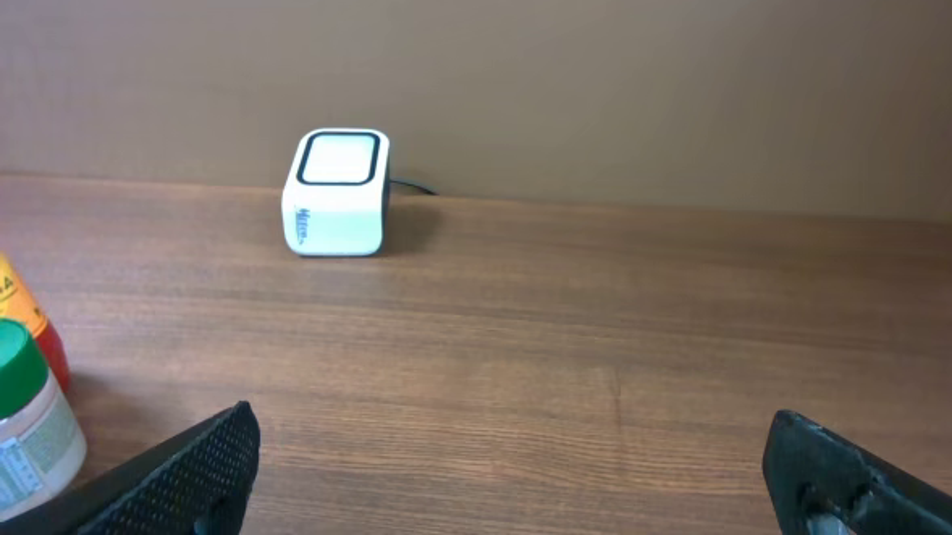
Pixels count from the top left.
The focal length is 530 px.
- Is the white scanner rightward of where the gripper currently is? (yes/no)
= no
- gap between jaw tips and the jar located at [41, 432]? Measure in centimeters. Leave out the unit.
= 26.2
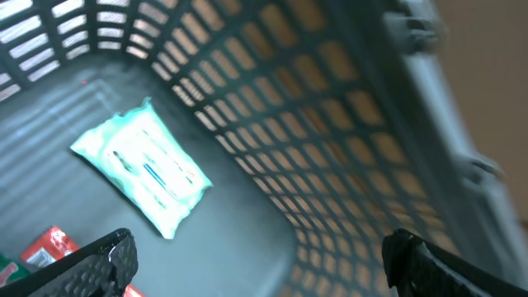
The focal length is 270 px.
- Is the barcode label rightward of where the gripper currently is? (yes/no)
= no
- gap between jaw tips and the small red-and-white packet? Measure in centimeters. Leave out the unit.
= 23.8
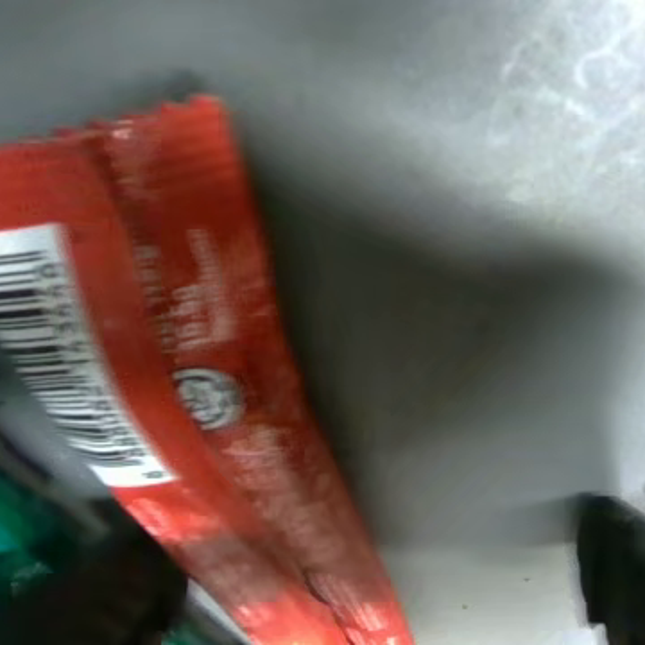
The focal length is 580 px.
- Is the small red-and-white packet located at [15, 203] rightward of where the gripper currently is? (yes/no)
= no
